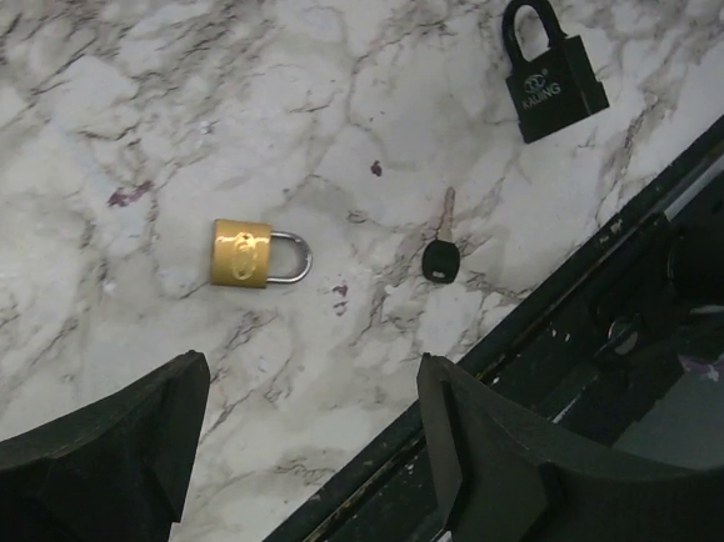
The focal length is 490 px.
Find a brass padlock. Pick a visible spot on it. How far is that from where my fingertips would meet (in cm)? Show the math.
Where the fingertips would meet: pixel (312, 367), depth ≈ 14.9 cm
Brass padlock: pixel (239, 256), depth ≈ 27.1 cm
Forward = object depth − fingertip depth = 27.1 − 14.9 = 12.2 cm
Right of the fingertips ≈ -4.6 cm
Down from the fingertips ≈ -4.6 cm
Straight-line distance = √(forward² + right² + down²) = √(12.2² + (-4.6)² + (-4.6)²) = 13.8 cm
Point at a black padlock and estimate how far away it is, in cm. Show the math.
Position in the image: (557, 90)
Edge pixels: (508, 77), (583, 44)
Apparent span = √((583 − 508)² + (77 − 44)²) = 82 px
Physical span ≈ 4.9 cm
Depth = focal length × physical span / apparent span = 490 × 4.9 / 82 = 29.3 cm
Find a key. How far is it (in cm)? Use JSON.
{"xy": [443, 256], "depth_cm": 32.3}
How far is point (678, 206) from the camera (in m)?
0.404
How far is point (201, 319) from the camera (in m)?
0.278
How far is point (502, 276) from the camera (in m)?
0.348
